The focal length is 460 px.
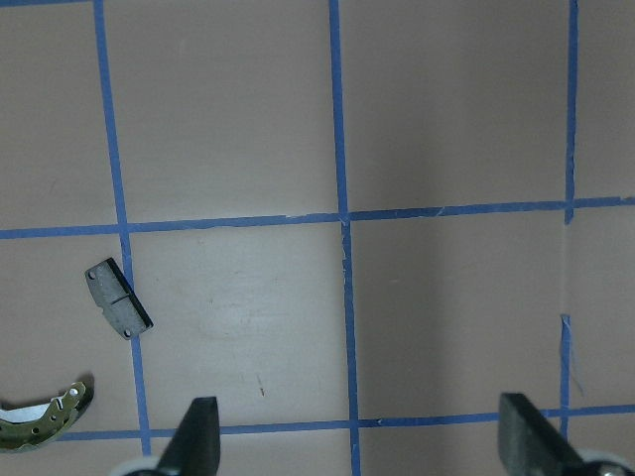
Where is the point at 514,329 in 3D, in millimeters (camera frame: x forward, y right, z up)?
(514, 217, -101)

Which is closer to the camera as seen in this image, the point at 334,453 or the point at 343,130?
the point at 343,130

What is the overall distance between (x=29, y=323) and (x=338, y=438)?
1.226 feet

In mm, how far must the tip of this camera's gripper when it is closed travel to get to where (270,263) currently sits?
353

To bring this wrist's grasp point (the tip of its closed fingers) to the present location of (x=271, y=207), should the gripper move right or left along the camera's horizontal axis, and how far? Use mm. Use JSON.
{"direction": "left", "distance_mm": 65}

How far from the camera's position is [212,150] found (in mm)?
489

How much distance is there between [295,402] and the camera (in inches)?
20.71

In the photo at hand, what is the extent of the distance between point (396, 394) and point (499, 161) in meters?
0.28

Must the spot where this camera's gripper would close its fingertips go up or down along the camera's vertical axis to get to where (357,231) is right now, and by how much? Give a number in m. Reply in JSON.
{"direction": "up", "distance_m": 0.067}

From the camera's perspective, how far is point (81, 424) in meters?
0.53

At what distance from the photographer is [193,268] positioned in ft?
1.66

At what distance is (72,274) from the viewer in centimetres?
50.7

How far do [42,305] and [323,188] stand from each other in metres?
0.34

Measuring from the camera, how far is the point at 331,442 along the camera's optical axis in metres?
0.53

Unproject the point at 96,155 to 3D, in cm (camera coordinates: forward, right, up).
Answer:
(49.0, -23.8, 9.0)

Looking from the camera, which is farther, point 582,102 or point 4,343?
point 4,343

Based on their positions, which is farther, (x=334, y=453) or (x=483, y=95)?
(x=334, y=453)

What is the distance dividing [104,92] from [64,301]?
0.763 ft

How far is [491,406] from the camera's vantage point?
526 mm

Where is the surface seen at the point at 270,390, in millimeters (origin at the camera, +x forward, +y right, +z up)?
(524, -57, -171)

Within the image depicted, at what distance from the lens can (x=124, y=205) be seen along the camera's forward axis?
1.631 feet

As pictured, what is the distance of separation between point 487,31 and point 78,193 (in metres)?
0.46

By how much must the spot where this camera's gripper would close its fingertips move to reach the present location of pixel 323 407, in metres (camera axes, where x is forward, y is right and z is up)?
(0.367, -0.008, -0.134)

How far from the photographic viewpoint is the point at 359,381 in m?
0.52

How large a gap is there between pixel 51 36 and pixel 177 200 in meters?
0.21
